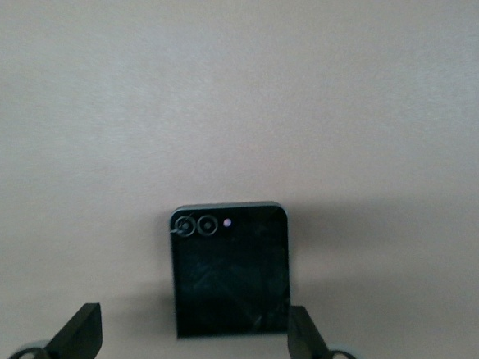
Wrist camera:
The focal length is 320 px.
Aligning the TCP with the flip phone at (231,269) requires a shift to the right.
The picture puts the flip phone at (231,269) at a depth of 196 mm.
For pointing at the flip phone at (231,269), the required shift in the wrist image is up.
